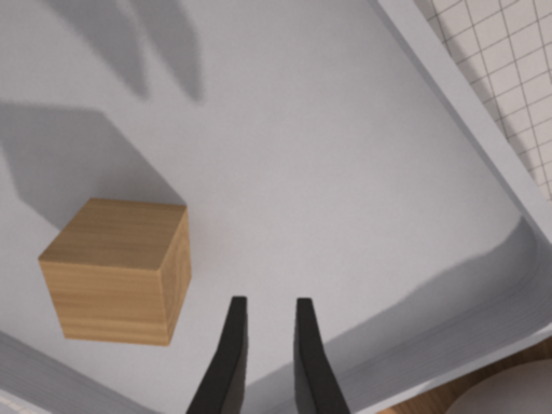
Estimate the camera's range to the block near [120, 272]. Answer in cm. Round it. 13 cm
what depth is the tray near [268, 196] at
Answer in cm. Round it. 16 cm
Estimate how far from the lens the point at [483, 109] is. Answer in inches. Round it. 4 in
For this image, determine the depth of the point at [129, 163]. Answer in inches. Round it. 6 in
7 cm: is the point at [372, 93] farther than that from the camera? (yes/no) Yes
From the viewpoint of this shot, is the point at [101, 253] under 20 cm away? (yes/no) Yes
